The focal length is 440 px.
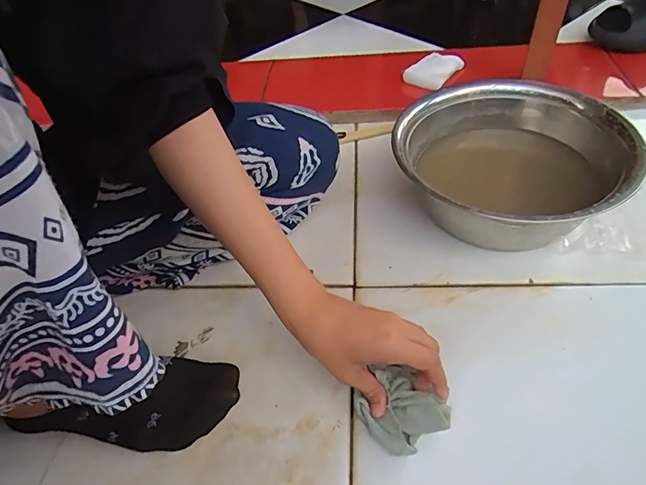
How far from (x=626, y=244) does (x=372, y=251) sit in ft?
0.92

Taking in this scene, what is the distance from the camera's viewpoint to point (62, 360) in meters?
0.22

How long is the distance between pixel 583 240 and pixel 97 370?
1.700 feet

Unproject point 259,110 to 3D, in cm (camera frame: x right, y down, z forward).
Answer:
(-7.1, -14.7, 49.3)

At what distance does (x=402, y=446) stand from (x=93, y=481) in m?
0.27

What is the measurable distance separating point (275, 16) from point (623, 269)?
4.745ft

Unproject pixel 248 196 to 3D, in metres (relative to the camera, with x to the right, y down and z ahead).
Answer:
(-0.061, -0.037, 0.363)

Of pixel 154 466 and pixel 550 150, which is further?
pixel 550 150

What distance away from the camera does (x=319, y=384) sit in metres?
0.43

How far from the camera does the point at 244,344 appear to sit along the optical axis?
0.47 m

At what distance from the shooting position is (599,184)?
55.4 cm

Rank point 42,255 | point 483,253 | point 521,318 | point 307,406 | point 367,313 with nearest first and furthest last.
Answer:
point 42,255 < point 367,313 < point 307,406 < point 521,318 < point 483,253

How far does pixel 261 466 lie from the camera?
38.3 centimetres

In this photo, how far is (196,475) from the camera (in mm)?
380

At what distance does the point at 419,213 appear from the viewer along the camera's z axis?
570 millimetres

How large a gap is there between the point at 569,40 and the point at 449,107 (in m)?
0.47

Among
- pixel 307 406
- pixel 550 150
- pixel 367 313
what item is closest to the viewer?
pixel 367 313

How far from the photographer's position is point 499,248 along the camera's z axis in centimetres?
51.8

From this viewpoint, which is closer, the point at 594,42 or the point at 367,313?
the point at 367,313

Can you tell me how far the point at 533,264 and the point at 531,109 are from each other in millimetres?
211

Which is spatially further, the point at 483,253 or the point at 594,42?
the point at 594,42

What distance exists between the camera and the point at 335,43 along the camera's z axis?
1.04 m

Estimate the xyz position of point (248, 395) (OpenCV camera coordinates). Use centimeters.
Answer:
(-7.2, 14.7, 42.7)
